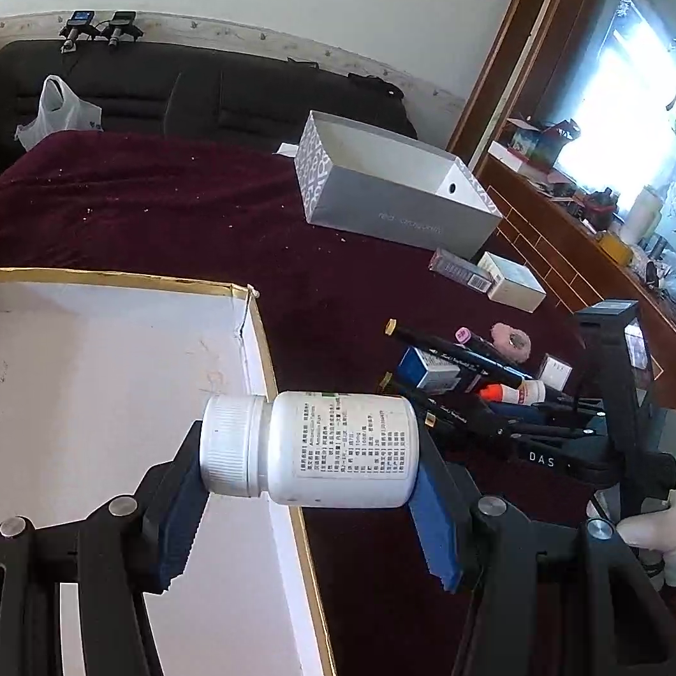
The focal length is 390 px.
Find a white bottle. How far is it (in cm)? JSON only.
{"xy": [307, 448], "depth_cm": 9.2}
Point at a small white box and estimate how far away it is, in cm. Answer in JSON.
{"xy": [516, 287], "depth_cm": 51.1}
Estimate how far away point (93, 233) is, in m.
0.358
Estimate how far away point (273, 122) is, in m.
1.310
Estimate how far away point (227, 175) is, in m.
0.538
